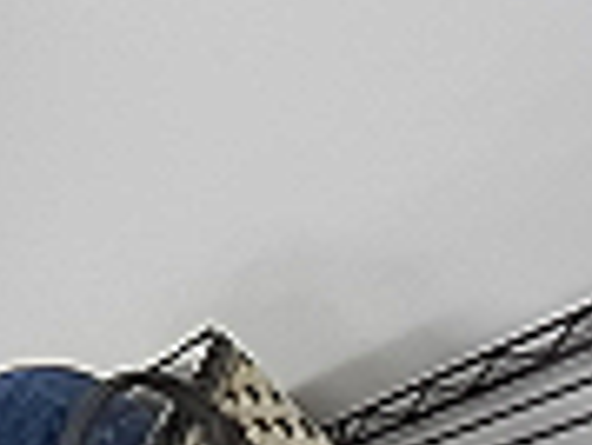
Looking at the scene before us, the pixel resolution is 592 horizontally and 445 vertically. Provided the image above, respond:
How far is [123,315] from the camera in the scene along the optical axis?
611 millimetres

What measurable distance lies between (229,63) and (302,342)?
0.891ft

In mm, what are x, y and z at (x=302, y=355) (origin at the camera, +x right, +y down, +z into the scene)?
(5, 128, 569)

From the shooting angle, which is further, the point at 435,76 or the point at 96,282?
the point at 96,282

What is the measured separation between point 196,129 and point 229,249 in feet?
0.394

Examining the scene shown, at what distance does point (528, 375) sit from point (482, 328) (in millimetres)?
46

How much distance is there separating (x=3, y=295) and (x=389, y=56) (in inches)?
20.22

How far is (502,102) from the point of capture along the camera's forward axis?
414 millimetres

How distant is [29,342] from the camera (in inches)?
26.49

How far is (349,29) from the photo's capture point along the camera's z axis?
0.405 meters

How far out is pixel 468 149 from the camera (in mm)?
436

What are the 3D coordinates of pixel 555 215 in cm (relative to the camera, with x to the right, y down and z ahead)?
(17.4, -0.4, 44.3)

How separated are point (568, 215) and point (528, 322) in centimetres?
9.3

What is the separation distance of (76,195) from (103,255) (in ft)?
0.234

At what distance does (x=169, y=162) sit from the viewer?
19.50 inches

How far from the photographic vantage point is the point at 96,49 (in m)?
0.454

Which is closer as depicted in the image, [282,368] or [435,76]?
[435,76]

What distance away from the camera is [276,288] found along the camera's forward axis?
54.2 centimetres

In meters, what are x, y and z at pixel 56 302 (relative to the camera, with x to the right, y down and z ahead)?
(-0.272, 0.092, 0.627)

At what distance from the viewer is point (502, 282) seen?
18.85 inches
